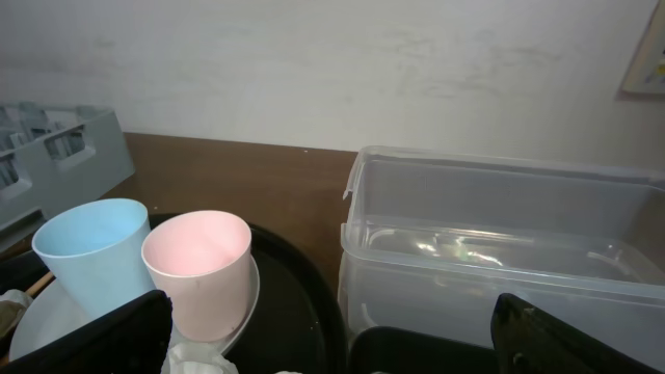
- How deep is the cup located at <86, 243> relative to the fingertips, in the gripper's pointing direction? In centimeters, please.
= 16.4
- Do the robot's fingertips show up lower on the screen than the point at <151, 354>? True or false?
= false
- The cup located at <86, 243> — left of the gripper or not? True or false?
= true
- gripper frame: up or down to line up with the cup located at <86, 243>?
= down
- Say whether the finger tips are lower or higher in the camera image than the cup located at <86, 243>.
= lower
